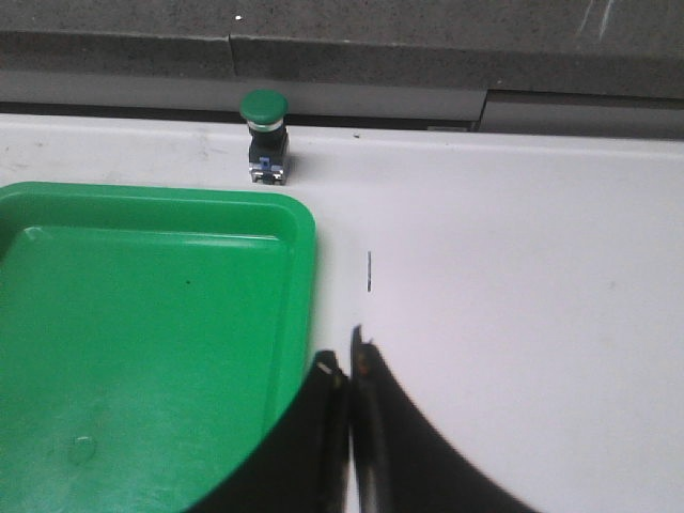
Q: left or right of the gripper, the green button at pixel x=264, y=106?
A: left
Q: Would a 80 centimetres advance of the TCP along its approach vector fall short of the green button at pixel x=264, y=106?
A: no
